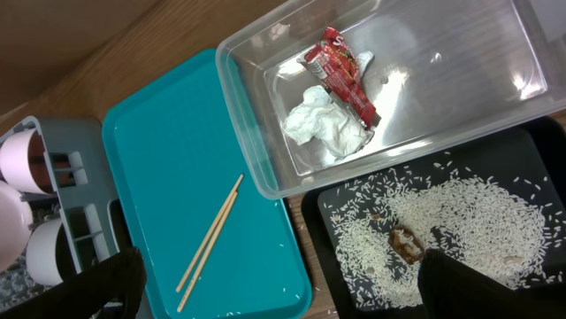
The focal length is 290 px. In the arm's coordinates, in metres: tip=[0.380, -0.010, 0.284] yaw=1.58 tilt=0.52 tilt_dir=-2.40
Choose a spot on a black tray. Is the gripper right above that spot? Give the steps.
Black tray: at (525, 146)
Going straight down, the gripper lands at: (363, 175)
Offset right in the image ≈ 0.165 m
Offset up in the image ≈ 0.038 m
Image right, in the arm's axes = (cos(yaw), sin(yaw)) = (cos(1.58), sin(1.58)) = (-0.009, 1.000)
Image up, in the arm's axes = (-sin(yaw), cos(yaw)) = (-1.000, -0.009)
Move = offset right * image right + offset up * image up = 0.165 * (-0.009, 1.000) + 0.038 * (-1.000, -0.009) = (-0.039, 0.165) m
Goal = tip + move = (0.380, -0.010) + (-0.039, 0.165) = (0.341, 0.155) m
Length of the move = sqrt((-0.039)^2 + 0.165^2) = 0.170 m
Lined up (within 0.02 m)? 0.170 >= 0.02, so no
